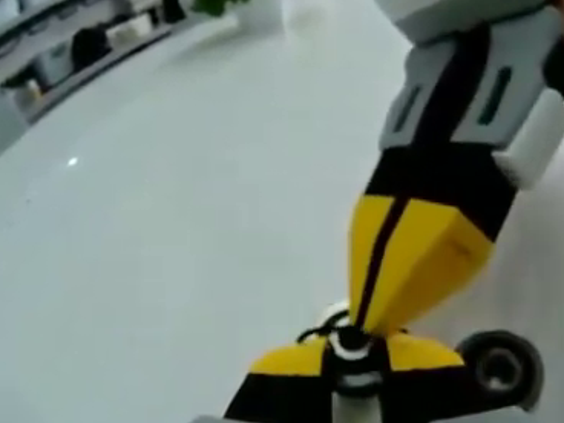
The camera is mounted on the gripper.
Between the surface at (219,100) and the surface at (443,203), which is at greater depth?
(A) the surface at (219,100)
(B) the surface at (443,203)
A
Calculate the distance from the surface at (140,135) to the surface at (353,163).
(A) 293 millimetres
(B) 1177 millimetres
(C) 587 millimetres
A
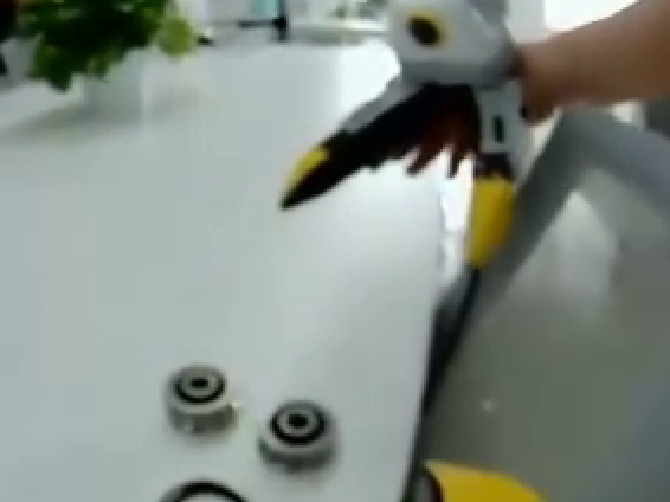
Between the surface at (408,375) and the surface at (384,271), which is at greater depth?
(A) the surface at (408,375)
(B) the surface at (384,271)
B
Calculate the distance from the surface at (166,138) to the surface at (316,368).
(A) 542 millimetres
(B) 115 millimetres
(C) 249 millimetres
A
